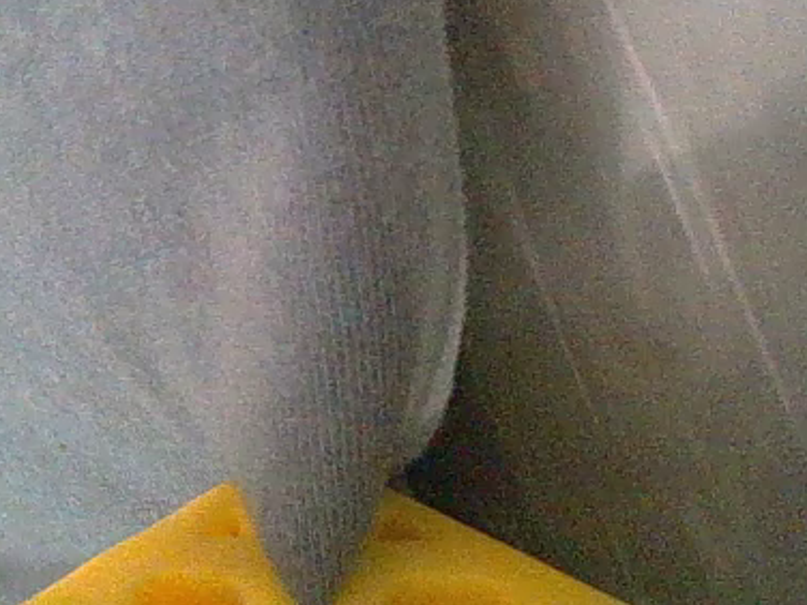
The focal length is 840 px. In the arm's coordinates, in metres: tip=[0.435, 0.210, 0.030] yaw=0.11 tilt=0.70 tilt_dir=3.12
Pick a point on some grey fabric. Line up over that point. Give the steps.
Grey fabric: at (46, 159)
Where the gripper would land: (364, 499)
Gap right in the picture ≈ -0.052 m
Gap up in the picture ≈ 0.033 m
Picture right, in the arm's axes = (cos(yaw), sin(yaw)) = (cos(0.11), sin(0.11)) = (0.994, 0.110)
Picture up, in the arm's axes = (-sin(yaw), cos(yaw)) = (-0.110, 0.994)
Move = gap right * picture right + gap up * picture up = -0.052 * (0.994, 0.110) + 0.033 * (-0.110, 0.994) = (-0.055, 0.027) m
New position = tip + move = (0.435, 0.210) + (-0.055, 0.027) = (0.380, 0.237) m
Distance to move = sqrt((-0.055)^2 + 0.027^2) = 0.061 m
Lined up before moving (within 0.02 m)? 0.061 >= 0.02, so no
